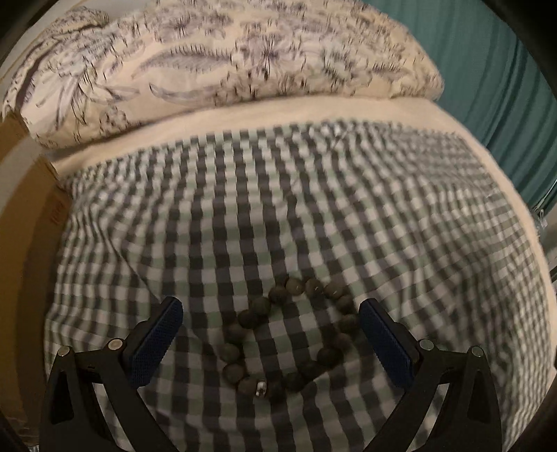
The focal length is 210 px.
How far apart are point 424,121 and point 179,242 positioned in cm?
41.3

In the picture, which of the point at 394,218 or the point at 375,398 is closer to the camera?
the point at 375,398

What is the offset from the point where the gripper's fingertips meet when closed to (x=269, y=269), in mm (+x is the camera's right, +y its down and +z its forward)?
(0, -15, 7)

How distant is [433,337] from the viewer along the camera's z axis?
104mm

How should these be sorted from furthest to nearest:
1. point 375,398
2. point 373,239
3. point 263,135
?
point 263,135
point 373,239
point 375,398

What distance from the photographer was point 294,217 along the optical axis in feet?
0.52

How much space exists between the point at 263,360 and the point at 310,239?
86 mm

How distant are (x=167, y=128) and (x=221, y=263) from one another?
21.8 centimetres

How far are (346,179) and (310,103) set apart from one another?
17.4 centimetres

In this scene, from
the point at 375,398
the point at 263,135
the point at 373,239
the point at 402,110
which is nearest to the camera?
the point at 375,398

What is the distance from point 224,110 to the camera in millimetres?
257

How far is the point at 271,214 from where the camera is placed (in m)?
0.16

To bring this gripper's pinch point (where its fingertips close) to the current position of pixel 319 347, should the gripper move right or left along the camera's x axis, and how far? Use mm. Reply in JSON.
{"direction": "right", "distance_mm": 29}

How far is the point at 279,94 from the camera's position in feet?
0.88

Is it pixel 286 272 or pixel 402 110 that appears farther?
pixel 402 110

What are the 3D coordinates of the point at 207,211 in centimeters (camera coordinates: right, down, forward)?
(-4.8, -2.1, 16.0)

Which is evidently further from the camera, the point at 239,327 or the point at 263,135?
the point at 263,135

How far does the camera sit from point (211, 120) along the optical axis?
0.24 metres

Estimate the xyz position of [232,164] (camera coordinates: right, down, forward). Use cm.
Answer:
(-3.5, -7.0, 19.1)

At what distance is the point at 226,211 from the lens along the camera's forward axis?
0.16m

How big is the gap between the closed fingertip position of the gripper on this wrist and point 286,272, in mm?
18

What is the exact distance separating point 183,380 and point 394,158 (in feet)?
0.86

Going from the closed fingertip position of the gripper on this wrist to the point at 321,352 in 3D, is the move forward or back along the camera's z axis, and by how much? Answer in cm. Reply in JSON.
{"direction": "back", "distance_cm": 2.2}

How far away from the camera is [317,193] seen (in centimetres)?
16.9

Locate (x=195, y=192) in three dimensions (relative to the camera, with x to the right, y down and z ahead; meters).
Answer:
(-0.063, -0.039, 0.171)

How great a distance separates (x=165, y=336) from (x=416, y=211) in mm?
206

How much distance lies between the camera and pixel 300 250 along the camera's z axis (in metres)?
0.14
